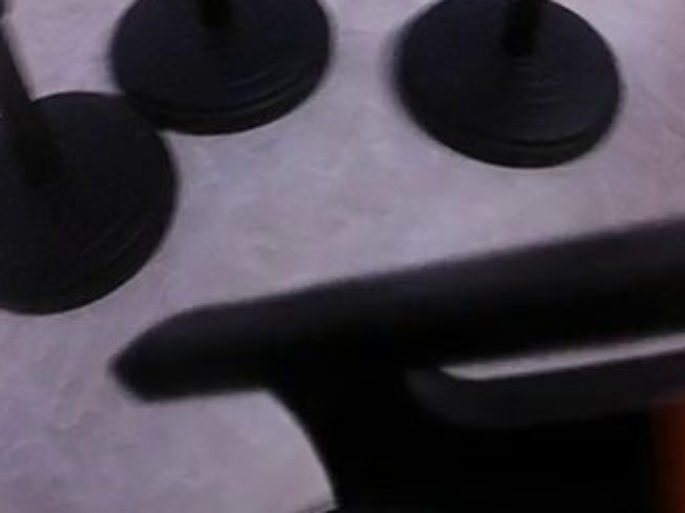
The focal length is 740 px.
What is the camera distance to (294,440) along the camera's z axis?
10.24 inches

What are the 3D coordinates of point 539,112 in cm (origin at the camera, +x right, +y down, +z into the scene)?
(8.8, -6.6, 32.3)

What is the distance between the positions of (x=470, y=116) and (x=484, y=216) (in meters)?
0.05

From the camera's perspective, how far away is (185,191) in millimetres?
317

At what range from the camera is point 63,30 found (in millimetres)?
372

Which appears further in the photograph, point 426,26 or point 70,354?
point 426,26

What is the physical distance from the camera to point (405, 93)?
33.7 centimetres

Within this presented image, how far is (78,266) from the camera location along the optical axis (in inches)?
11.15

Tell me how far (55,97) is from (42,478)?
0.565 feet

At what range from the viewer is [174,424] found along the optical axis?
263mm

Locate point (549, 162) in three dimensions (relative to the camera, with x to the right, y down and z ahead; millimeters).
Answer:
(93, -43, 323)

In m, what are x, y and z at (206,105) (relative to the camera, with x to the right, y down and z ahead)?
(-0.062, -0.067, 0.324)

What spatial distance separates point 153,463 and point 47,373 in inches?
2.28

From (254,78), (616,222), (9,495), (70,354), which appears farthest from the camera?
(254,78)

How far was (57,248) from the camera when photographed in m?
0.28

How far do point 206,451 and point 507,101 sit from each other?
198 mm

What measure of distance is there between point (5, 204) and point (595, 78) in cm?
27.5

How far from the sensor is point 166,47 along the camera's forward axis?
1.115 ft

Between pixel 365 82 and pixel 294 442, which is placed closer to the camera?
pixel 294 442

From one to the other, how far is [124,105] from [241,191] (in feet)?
0.23

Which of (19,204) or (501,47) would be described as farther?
(501,47)

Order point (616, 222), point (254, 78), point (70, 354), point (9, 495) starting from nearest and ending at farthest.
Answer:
point (9, 495), point (70, 354), point (616, 222), point (254, 78)

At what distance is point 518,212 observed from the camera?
12.25 inches
